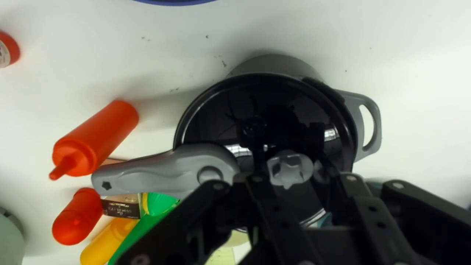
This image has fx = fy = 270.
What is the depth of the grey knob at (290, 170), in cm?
17.0
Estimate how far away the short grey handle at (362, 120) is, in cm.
20.1
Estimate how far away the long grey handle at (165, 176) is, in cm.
19.0
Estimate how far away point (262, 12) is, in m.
0.229
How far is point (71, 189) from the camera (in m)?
0.345
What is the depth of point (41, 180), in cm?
34.3
